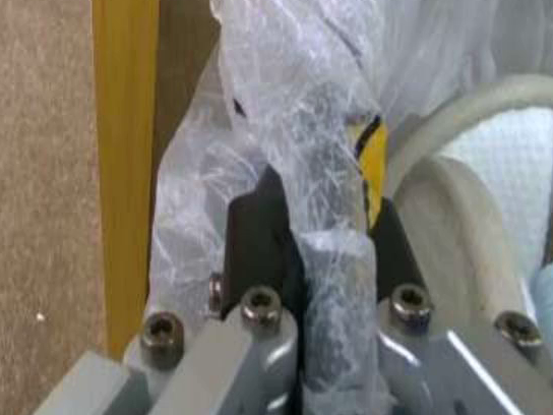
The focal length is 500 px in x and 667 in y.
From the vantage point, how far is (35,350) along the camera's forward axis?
349mm

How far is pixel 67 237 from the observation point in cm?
39.5

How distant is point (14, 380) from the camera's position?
13.26 inches

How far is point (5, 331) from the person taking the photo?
350mm

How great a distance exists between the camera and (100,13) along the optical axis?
0.18 m

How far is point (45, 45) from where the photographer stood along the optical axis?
0.48 m

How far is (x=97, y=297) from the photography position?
38.0 centimetres

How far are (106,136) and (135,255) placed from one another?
6.2cm

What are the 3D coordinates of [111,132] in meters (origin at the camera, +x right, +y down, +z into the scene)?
(-0.070, -0.024, 0.207)

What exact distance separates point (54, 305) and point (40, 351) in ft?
0.09

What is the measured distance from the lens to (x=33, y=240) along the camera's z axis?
0.39m

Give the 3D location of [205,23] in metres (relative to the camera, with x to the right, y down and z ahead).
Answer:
(-0.081, -0.158, 0.562)

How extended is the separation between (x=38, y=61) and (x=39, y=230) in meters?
0.15

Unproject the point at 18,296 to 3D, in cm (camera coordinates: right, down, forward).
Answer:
(-19.3, 5.0, 36.4)

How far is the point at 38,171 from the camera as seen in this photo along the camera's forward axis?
41.4cm
